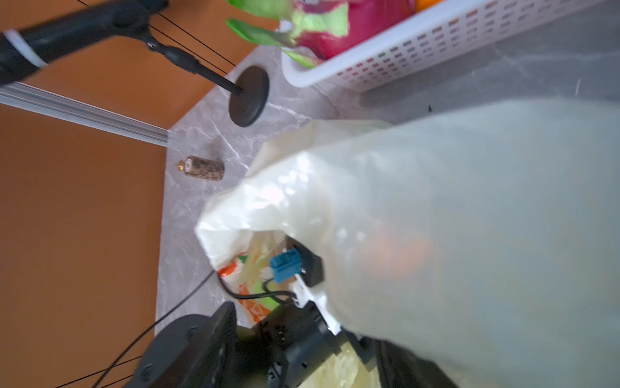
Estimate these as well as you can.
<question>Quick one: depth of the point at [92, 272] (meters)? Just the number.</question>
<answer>0.557</answer>
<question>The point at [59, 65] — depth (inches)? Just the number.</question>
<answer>19.0</answer>
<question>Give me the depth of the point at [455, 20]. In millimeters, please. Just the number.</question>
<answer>160</answer>
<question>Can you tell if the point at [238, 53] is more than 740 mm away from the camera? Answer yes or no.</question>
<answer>No.</answer>
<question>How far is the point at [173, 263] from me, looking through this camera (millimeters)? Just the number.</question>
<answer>573</answer>
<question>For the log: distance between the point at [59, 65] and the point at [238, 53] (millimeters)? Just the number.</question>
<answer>397</answer>
